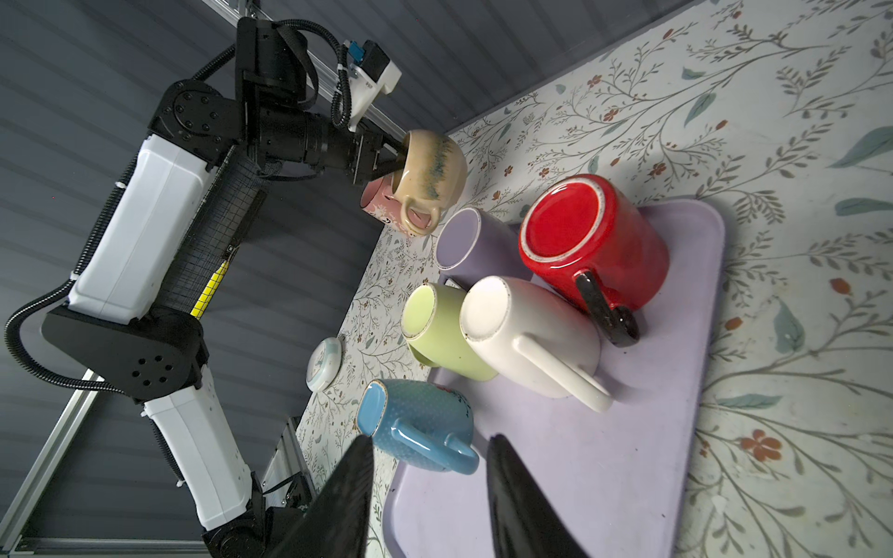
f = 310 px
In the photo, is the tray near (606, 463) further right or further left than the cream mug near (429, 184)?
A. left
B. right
B. right
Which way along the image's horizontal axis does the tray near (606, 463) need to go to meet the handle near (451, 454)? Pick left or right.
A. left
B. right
A. left
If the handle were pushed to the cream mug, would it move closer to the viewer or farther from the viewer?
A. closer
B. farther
B. farther
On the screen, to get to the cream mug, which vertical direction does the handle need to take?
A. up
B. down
A. up
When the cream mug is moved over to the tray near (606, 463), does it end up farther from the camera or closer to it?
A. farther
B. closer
B. closer
